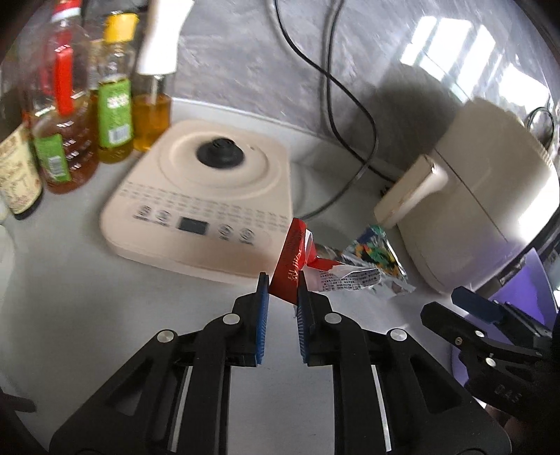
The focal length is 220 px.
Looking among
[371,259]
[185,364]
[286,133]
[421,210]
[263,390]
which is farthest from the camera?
[286,133]

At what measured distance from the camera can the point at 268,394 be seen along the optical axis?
0.120 m

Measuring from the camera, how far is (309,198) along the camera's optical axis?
0.282 meters

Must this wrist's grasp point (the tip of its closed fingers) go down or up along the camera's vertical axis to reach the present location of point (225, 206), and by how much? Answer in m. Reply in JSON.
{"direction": "up", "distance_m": 0.051}

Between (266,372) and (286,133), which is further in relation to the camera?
(286,133)

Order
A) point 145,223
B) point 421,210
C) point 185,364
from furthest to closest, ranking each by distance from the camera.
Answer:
point 421,210 > point 145,223 > point 185,364

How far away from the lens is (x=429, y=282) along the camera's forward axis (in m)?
0.235

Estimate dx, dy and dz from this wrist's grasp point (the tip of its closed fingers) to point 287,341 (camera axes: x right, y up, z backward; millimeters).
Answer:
(7, -58, -23)

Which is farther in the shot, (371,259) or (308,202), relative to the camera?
(308,202)

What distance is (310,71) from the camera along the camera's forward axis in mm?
239

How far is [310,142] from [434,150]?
197mm

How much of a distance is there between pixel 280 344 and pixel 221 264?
7.9 cm

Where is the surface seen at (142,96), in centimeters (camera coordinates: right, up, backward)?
(-16.4, 15.4, -18.4)

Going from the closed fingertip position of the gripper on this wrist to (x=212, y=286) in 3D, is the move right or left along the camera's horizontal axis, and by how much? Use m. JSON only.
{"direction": "left", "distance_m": 0.054}

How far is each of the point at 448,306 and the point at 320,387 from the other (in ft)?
0.824

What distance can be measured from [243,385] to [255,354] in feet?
0.290

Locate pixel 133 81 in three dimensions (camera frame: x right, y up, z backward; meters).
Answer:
(-0.171, 0.167, -0.165)

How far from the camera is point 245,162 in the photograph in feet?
0.787

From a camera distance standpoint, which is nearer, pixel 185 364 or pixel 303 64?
pixel 185 364

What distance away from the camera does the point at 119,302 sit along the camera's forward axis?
124 mm

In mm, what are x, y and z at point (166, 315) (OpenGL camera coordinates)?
(-85, -68, -135)

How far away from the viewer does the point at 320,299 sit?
9.4 cm

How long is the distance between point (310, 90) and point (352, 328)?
29.8 cm

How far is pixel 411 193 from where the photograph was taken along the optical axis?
8.53 inches

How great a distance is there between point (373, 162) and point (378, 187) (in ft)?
0.160

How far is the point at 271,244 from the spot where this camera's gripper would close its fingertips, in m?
0.051

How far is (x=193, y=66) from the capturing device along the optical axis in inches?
8.83
